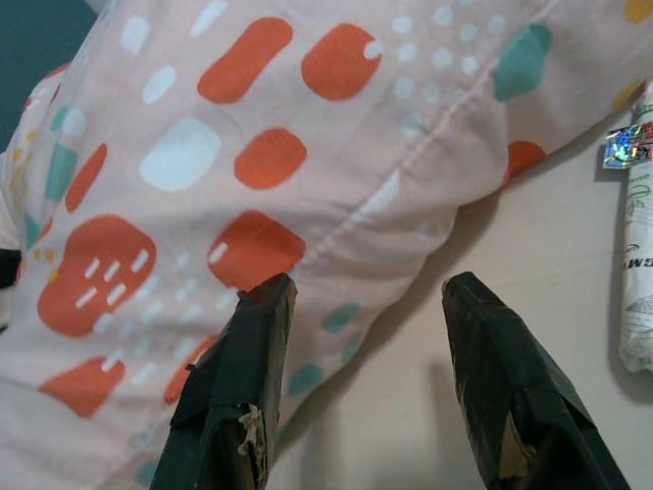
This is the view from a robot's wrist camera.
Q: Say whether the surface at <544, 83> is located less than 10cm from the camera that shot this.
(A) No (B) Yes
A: A
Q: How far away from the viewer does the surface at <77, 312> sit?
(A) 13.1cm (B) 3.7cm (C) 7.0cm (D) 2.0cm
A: A
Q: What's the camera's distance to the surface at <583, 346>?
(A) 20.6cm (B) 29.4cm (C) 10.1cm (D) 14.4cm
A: D
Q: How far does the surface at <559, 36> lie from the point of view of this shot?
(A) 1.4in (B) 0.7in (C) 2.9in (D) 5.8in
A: D
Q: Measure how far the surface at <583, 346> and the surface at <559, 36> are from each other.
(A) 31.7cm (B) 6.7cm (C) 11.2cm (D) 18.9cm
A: C
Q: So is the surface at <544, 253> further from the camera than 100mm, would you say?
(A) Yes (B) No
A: A
